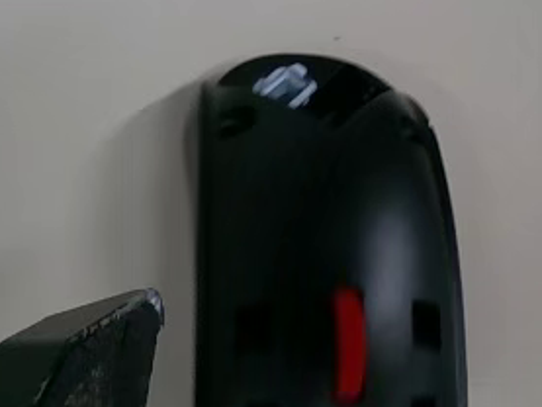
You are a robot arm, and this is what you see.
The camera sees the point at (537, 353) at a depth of 6.9in.
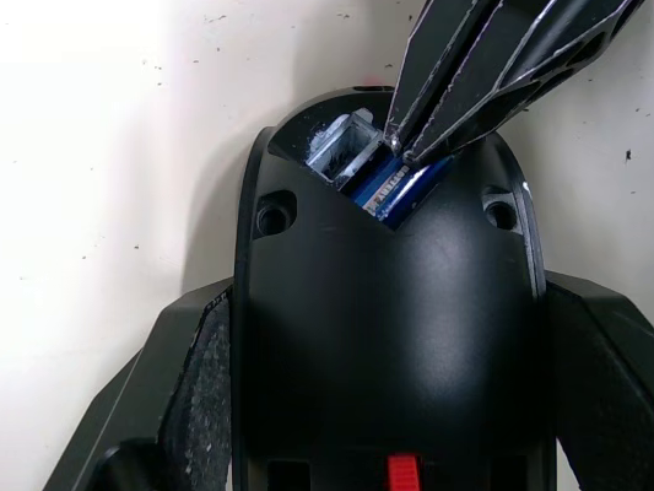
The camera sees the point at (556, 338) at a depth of 3.2in.
